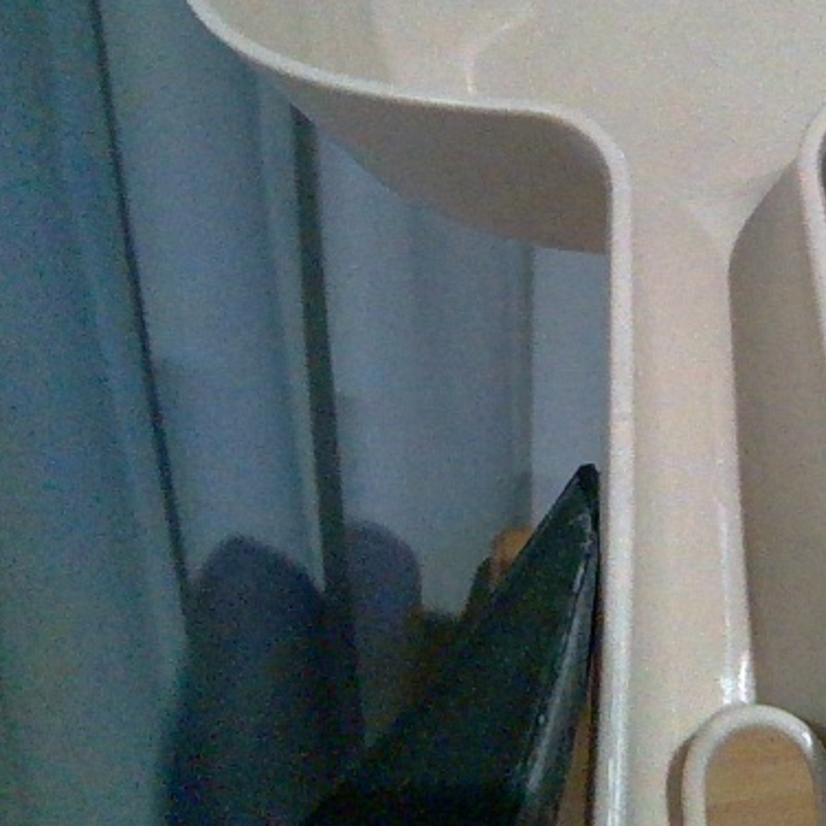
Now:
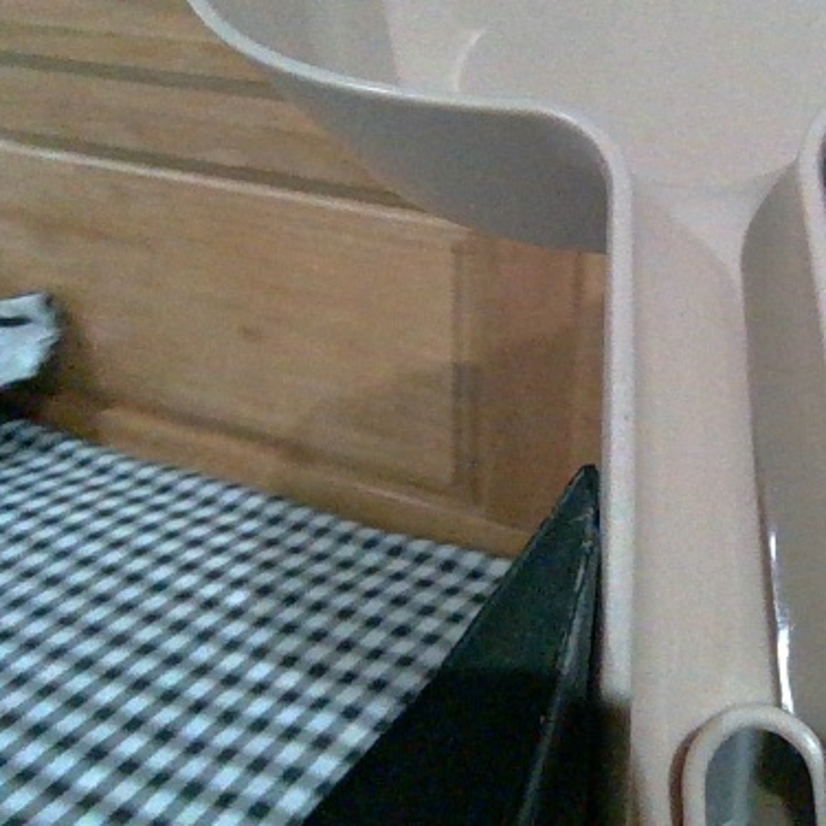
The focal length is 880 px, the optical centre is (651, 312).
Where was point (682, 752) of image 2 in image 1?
moved
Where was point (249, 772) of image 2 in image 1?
out of view
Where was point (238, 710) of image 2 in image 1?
out of view
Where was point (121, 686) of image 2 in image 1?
out of view
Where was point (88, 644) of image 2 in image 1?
out of view
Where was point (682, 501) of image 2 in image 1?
moved
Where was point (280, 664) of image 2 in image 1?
out of view
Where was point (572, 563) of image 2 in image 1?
on the gripper
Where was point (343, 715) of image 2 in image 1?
out of view
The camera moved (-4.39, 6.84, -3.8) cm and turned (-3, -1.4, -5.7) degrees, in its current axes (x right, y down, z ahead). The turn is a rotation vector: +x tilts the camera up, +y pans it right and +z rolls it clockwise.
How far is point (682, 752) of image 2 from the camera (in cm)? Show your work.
Match in image 1: it moved, so can't triangulate
Depth by eye ≈ 8.0 cm
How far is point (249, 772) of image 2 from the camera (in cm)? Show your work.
Match in image 1: out of view, so can't triangulate
Depth by eye ≈ 43.1 cm
